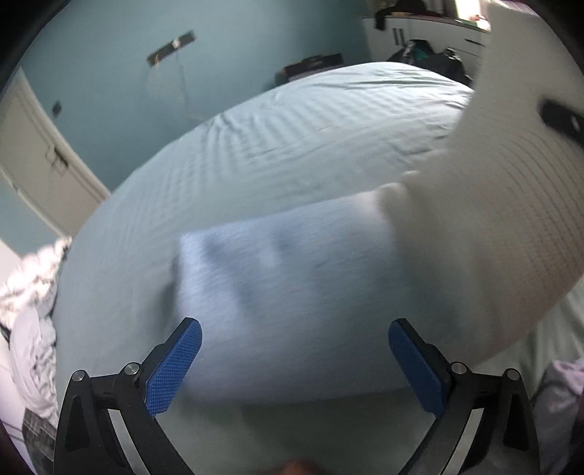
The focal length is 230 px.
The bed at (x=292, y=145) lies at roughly 385 mm from the camera.
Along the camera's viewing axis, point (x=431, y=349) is 77 mm out.
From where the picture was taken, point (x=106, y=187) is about 1308 mm away.
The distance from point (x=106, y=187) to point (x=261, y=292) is 1953 mm.
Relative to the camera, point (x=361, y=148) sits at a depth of 330 mm.
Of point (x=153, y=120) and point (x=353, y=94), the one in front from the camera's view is point (x=353, y=94).
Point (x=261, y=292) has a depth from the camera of 196 mm.
